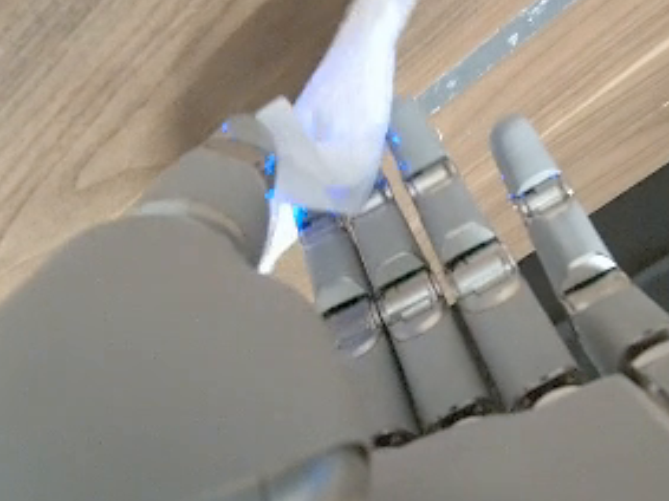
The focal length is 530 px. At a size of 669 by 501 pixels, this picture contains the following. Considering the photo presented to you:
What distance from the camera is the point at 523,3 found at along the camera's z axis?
25.8 cm

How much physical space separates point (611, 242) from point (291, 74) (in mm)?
342

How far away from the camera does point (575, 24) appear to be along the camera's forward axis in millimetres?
278

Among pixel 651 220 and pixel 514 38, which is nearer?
pixel 514 38

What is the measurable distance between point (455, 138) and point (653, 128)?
0.188 m

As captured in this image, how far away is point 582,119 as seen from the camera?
34.7 centimetres

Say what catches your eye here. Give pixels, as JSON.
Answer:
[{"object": "napkin", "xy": [358, 72]}]

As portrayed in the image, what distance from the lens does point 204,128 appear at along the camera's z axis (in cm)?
25.2

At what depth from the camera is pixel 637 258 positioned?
0.433m

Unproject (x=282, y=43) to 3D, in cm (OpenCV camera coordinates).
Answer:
(-2.0, -7.9, 23.2)

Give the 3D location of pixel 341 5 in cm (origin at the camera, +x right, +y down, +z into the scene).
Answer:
(0.4, -9.2, 22.8)

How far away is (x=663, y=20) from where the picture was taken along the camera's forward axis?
297 millimetres

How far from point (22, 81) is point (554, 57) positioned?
0.254m

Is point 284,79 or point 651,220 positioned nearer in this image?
point 284,79

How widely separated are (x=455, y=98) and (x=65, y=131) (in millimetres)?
187

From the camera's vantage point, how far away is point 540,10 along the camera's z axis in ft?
0.866

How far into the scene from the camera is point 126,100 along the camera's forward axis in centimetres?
22.9
